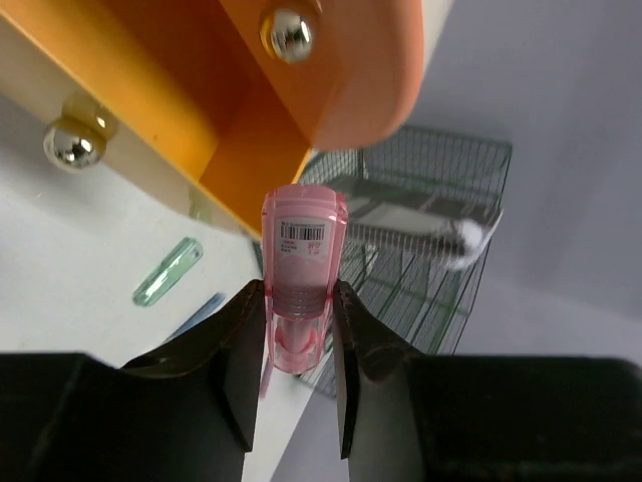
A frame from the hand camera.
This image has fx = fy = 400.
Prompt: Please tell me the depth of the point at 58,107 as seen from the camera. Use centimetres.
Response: Around 15.3 centimetres

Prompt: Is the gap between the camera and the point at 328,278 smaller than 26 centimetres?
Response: Yes

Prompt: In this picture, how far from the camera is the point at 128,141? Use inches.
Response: Around 6.3 inches

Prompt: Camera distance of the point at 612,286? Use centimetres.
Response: Around 74.2 centimetres

